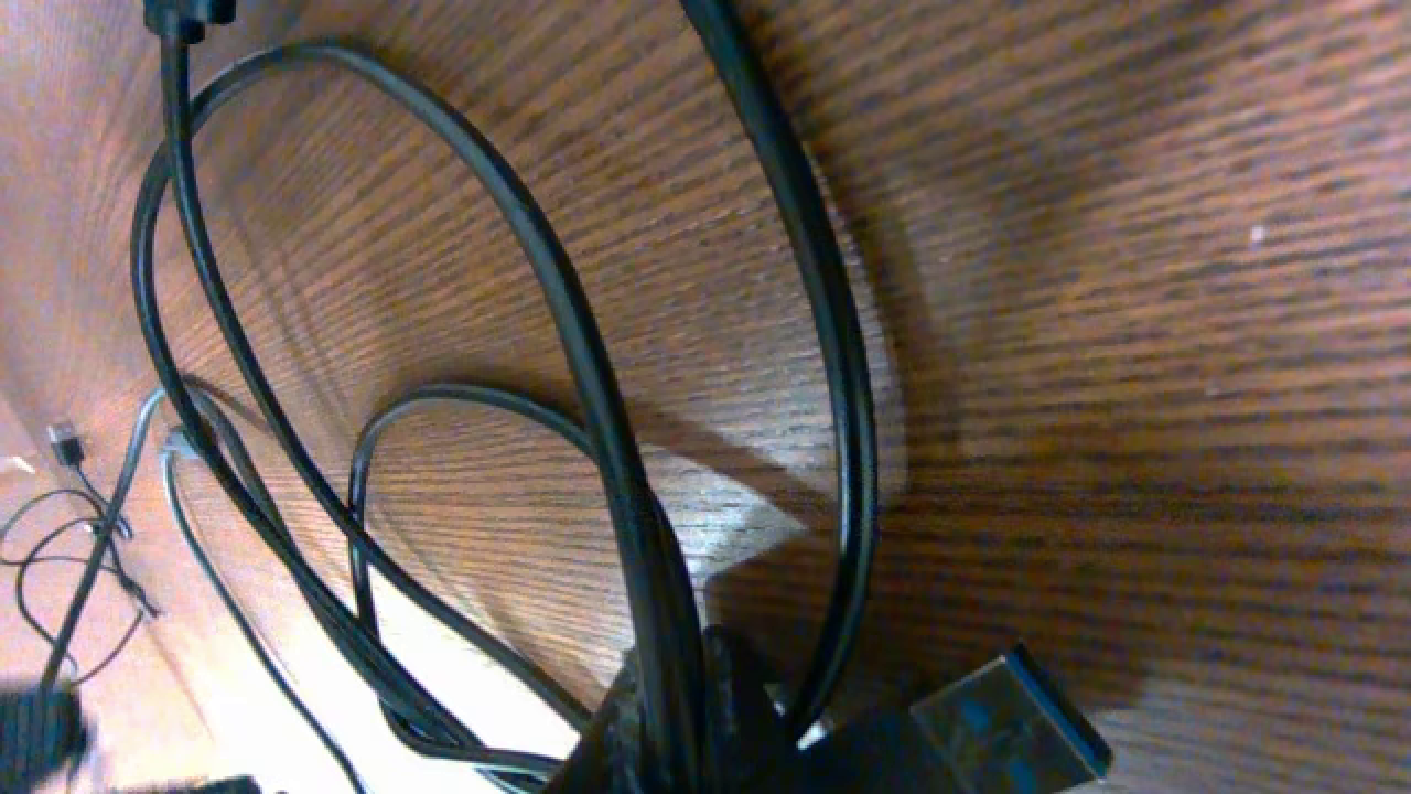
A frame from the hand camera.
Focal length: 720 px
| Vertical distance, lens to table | 2.1 inches |
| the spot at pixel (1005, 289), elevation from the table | 0.0 inches |
